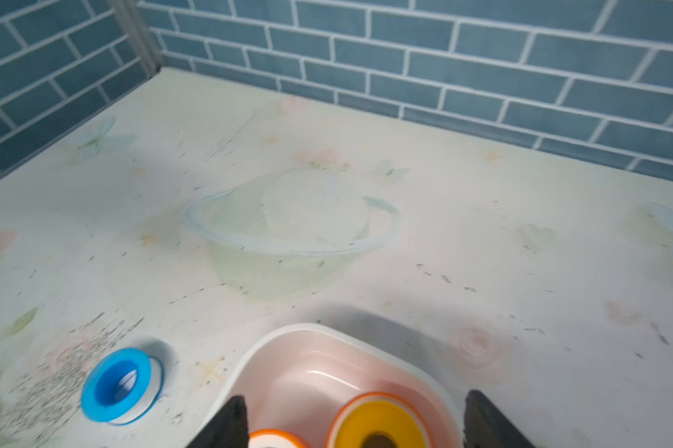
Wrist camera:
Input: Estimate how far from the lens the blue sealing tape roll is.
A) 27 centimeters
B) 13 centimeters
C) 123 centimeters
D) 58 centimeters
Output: A)
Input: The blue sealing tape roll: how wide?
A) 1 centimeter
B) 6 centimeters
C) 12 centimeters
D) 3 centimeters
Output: B)
